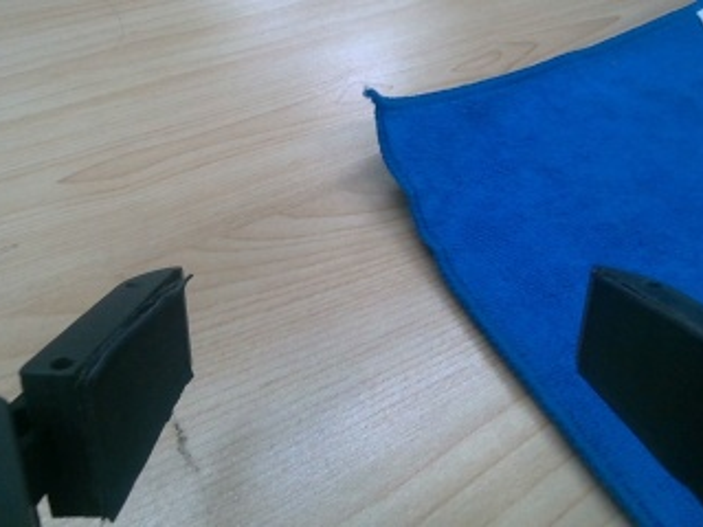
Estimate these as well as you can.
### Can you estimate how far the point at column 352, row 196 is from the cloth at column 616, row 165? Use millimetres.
Best guess: 122 millimetres.

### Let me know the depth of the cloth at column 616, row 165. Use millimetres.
Around 218 millimetres.

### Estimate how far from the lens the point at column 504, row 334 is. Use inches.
Roughly 6.5 inches.

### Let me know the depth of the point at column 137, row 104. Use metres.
0.215 metres.

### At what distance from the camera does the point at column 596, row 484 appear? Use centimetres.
It's 14.2 centimetres away.

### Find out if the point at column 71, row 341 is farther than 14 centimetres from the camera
no

